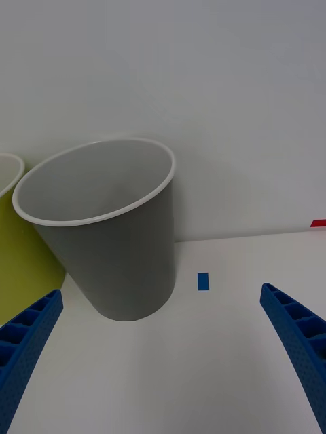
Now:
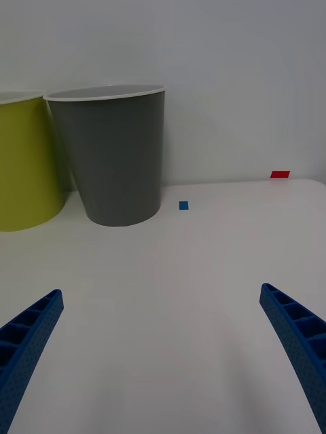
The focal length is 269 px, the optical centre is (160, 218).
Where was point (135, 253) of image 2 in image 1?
[145, 373]
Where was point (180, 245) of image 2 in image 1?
[200, 359]
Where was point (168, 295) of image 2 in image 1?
out of view
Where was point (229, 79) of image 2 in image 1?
[263, 122]
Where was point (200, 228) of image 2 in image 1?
[224, 327]
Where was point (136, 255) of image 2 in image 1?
[146, 375]
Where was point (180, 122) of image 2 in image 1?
[197, 174]
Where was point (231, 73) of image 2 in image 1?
[265, 115]
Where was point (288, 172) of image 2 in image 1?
out of view
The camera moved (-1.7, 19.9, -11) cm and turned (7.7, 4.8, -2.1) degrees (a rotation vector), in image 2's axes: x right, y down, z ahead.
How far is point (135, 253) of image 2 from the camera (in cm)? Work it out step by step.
Same point in image 1: (145, 373)
Lens distortion: small
Corrected for the turn = (145, 373) rotated by (-7.7, -4.8, 2.1) degrees = (113, 426)
Parallax in y = 426 - 253 = 173 px
Pixels from centre = 426 - 218 = 208 px
Depth = (focal length * move down - pixels from centre * move ahead) / parallax = (269 * 19.9 - 208 * (-11)) / 173 = (5353.1 - (-2288)) / 173 = 7641.1 / 173 = 44.2 cm
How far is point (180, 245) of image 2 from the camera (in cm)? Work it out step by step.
Same point in image 1: (200, 359)
Lens distortion: small
Corrected for the turn = (200, 359) rotated by (-7.7, -4.8, 2.1) degrees = (173, 409)
Parallax in y = 409 - 245 = 164 px
Pixels from centre = 409 - 218 = 191 px
Depth = (focal length * move down - pixels from centre * move ahead) / parallax = (269 * 19.9 - 191 * (-11)) / 164 = (5353.1 - (-2101)) / 164 = 7454.1 / 164 = 45.5 cm
